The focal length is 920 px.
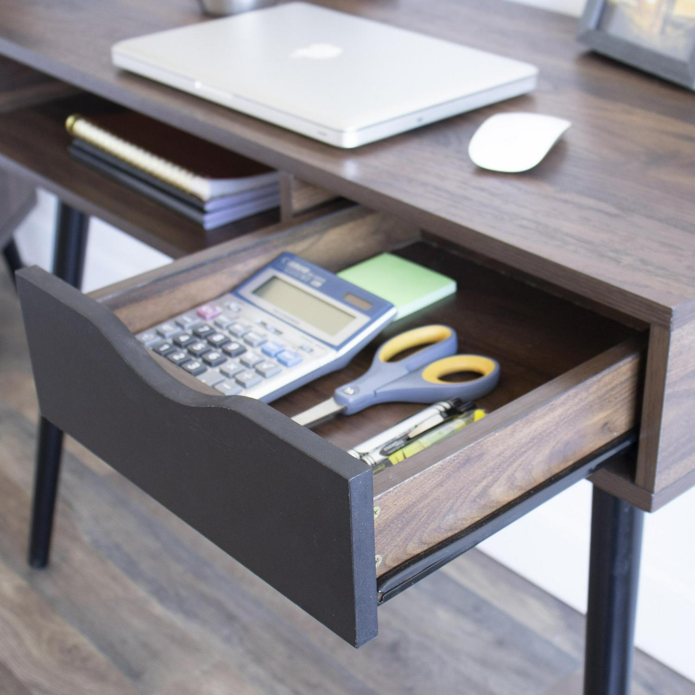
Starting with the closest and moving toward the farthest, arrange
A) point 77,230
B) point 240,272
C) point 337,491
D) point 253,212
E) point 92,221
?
1. point 337,491
2. point 240,272
3. point 253,212
4. point 77,230
5. point 92,221

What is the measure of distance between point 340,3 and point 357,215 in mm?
471

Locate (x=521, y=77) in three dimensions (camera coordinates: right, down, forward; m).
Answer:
(0.16, -0.25, 0.86)

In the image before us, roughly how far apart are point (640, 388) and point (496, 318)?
0.63 feet

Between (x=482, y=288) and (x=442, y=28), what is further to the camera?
(x=442, y=28)

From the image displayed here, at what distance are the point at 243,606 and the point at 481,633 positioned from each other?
354 mm

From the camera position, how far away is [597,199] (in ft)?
2.23

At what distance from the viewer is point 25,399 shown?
6.12ft

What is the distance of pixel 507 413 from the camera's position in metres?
0.57

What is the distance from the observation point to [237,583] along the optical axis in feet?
4.66

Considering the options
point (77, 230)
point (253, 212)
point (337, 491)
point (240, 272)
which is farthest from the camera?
point (77, 230)

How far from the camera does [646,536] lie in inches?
49.4

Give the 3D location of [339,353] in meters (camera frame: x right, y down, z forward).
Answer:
(-0.01, 0.00, 0.70)

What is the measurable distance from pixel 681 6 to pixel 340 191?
1.40ft

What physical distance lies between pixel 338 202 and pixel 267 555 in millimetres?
421

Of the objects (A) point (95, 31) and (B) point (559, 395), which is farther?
(A) point (95, 31)

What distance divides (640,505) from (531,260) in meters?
0.21

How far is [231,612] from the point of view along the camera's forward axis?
1366 mm

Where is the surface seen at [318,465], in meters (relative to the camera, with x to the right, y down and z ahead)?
(-0.01, 0.06, 0.46)

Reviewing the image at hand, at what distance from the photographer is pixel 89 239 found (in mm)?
2064

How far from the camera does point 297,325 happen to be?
29.0 inches

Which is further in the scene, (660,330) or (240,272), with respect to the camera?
(240,272)

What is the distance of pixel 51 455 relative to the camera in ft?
4.62
